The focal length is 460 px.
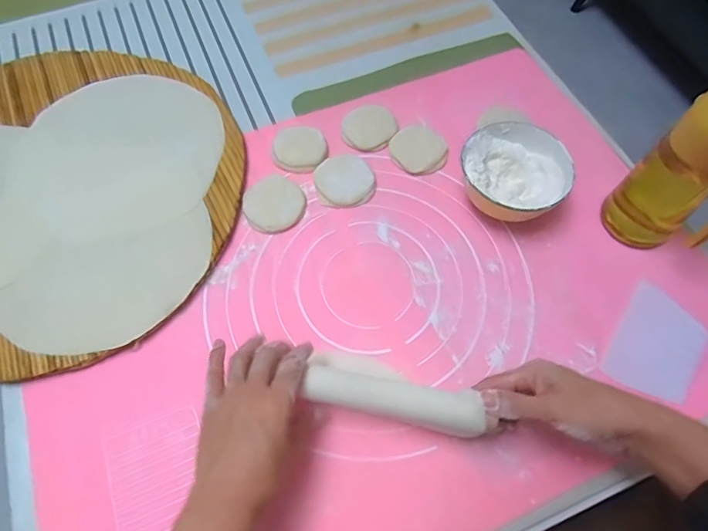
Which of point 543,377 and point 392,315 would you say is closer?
point 543,377

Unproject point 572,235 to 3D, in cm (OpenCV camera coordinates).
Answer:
(25.1, -3.4, 53.1)

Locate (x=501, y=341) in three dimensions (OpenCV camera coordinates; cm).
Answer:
(15.0, 7.8, 47.2)

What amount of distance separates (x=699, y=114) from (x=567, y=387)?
0.829 feet

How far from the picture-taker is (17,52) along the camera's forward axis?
0.662 m

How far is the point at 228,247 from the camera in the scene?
1.700 ft

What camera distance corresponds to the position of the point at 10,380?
1.463 ft

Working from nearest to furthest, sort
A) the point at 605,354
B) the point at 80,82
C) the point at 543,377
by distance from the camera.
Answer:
the point at 543,377
the point at 605,354
the point at 80,82

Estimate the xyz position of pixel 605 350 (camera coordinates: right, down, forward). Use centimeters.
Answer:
(25.2, 8.5, 46.4)

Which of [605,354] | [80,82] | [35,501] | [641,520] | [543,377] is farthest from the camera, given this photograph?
[80,82]

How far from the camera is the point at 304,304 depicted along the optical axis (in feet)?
1.617

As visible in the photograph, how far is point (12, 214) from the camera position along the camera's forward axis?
20.44 inches

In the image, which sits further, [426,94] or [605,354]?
[426,94]

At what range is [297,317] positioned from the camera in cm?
48.5

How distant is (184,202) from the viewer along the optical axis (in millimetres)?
533

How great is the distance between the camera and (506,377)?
384mm

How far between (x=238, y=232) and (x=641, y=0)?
1273 millimetres

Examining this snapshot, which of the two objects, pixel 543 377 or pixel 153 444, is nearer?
pixel 543 377

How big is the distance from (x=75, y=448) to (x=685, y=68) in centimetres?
150.5

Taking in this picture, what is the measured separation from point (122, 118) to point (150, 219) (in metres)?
0.155

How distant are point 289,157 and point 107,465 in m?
0.373

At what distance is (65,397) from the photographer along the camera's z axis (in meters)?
0.442

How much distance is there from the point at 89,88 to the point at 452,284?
53.4 cm
